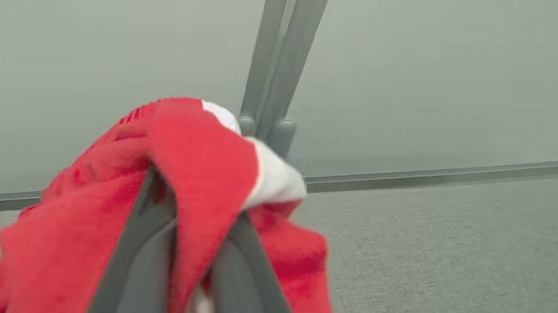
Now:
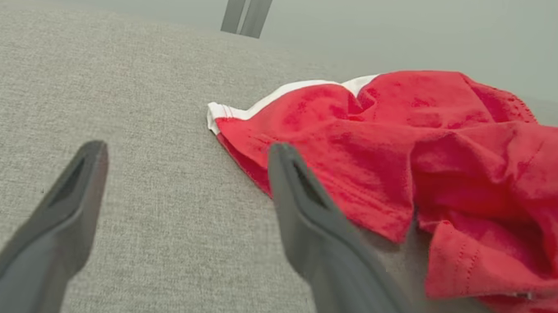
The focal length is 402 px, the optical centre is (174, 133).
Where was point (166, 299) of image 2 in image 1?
out of view
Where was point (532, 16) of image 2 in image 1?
out of view
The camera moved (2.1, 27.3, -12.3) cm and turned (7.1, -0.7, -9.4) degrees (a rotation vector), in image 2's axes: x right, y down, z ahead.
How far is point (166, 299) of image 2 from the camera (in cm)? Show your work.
Same point in image 1: out of view, so can't triangulate
Depth ≈ 18.4 cm
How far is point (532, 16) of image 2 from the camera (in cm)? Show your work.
Same point in image 1: out of view, so can't triangulate
Depth ≈ 76.0 cm
